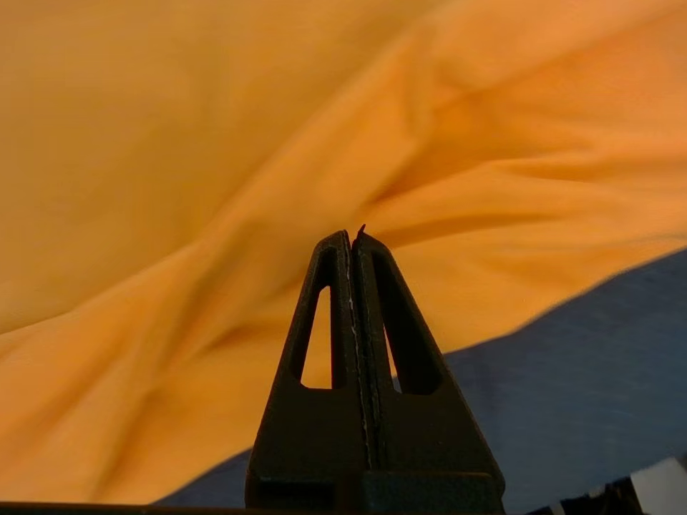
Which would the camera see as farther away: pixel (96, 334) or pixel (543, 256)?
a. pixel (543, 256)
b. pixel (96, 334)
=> a.
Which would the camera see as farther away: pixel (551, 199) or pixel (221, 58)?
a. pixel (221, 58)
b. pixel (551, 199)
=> b.
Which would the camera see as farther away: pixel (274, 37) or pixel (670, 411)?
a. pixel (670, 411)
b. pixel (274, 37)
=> a.
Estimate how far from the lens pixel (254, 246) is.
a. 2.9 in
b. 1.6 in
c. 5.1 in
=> c.
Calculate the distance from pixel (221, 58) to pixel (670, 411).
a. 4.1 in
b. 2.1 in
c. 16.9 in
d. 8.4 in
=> d.
